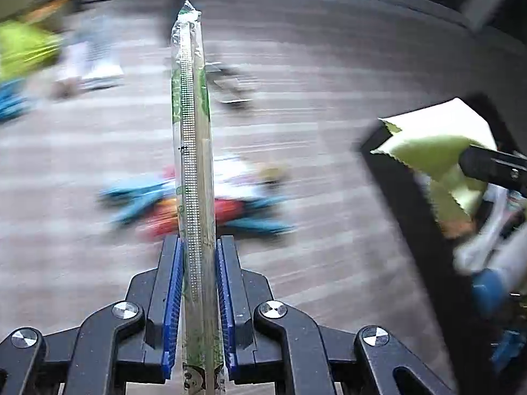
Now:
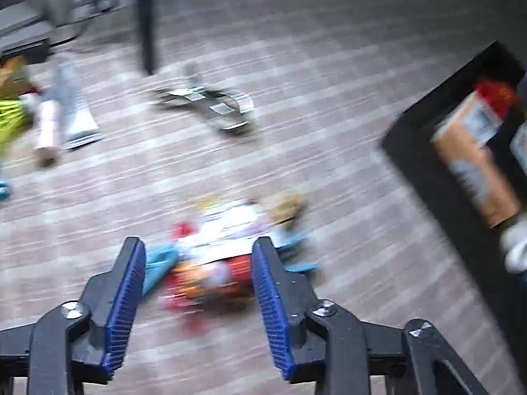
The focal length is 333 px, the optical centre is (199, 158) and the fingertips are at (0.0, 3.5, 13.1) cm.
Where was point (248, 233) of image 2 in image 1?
[230, 185]
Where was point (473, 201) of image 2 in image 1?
[432, 210]
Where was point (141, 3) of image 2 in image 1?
out of view
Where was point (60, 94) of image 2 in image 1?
[89, 42]
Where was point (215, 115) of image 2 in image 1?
[222, 89]
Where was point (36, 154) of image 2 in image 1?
[56, 85]
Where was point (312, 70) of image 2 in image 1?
[313, 75]
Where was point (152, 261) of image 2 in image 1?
[140, 192]
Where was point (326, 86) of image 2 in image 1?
[323, 90]
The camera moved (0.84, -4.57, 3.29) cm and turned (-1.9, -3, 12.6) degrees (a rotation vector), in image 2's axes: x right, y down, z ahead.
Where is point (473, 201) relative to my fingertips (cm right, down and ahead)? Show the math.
In image 1: (432, 210)
Lens distortion: too large to triangulate
Depth ≈ 19.0 cm
Right of the camera ≈ 21.1 cm
Down from the camera ≈ 3.3 cm
From the fingertips = (right, down, depth) − fingertips = (21.1, 3.3, 19.0) − (0.0, 3.5, 13.1) = (21.1, -0.2, 5.9) cm
Would the fingertips close on that exact spot? no
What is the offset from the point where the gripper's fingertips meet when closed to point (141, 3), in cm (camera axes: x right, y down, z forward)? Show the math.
In image 1: out of view, so can't triangulate
Depth ≈ 26.9 cm
Right of the camera ≈ -5.1 cm
Down from the camera ≈ -13.7 cm
From the fingertips = (right, down, depth) − fingertips = (-5.1, -13.7, 26.9) − (0.0, 3.5, 13.1) = (-5.1, -17.2, 13.8) cm
Would the fingertips close on that exact spot? no
